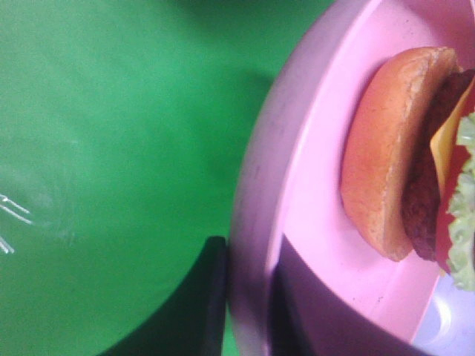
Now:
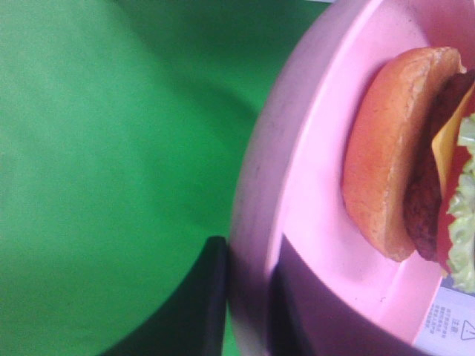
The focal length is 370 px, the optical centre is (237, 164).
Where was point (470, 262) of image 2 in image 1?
moved
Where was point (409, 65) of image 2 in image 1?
moved
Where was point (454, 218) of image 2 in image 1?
moved
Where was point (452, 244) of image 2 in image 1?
moved
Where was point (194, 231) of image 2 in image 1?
hidden
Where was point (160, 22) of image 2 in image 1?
out of view
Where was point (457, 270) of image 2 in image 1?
moved
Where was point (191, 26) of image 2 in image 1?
out of view
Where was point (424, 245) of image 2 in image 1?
moved
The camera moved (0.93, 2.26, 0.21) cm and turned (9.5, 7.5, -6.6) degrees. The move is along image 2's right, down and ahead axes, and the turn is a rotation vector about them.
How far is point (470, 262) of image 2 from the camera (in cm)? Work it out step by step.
In image 1: it moved, so can't triangulate
Depth by eye ≈ 12.9 cm
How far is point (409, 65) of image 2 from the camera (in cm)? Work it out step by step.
In image 1: it moved, so can't triangulate
Depth by eye ≈ 14.2 cm
